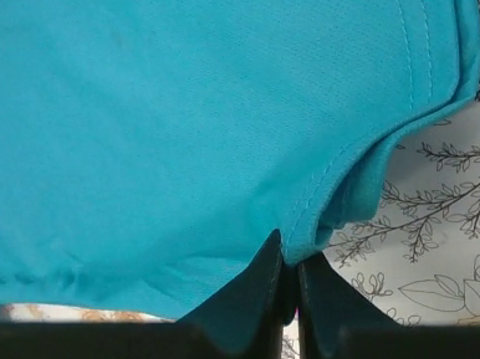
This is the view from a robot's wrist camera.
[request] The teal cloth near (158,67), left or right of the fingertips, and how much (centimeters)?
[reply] left by 6.0cm
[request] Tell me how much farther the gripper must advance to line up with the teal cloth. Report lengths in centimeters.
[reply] 9.4cm
